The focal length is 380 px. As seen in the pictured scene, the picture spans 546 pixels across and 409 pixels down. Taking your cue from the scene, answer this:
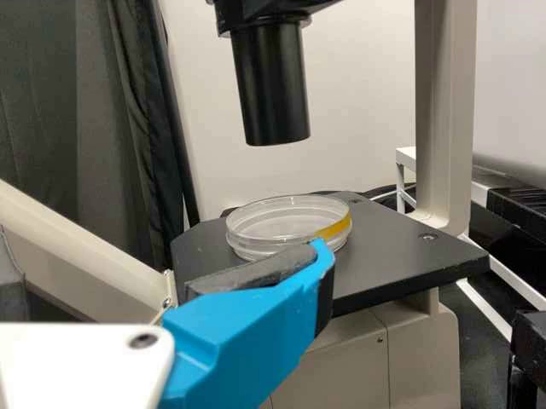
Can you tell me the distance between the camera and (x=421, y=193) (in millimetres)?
305

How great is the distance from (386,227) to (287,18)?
0.508ft

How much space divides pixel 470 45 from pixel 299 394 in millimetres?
258

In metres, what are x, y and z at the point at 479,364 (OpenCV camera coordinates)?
(0.192, 0.150, 0.354)

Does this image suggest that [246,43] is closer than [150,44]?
Yes

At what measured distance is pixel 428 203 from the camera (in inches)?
11.82

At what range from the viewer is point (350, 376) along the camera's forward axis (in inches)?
10.12

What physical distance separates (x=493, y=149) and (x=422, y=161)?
143mm

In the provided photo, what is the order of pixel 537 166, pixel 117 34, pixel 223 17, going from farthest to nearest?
pixel 117 34 > pixel 537 166 > pixel 223 17

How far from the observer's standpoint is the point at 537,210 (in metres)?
0.319

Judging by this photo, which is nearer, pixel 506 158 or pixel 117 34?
pixel 506 158

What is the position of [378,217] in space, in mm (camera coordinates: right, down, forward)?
(84, 13, 299)

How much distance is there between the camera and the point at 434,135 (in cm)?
28.3

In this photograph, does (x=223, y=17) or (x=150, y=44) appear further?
(x=150, y=44)

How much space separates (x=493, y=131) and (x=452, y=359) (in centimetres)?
23.2

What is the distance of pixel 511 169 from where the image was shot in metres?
0.364

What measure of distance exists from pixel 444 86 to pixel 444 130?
30 mm

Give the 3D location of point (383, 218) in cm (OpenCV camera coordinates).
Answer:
(8.7, 1.3, 29.5)

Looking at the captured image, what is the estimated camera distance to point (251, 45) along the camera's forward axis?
0.221 meters

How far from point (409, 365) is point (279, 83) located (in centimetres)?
20.9

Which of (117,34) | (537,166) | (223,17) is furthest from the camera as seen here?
(117,34)

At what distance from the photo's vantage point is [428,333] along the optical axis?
0.266 m

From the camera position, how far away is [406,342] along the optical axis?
26.3cm
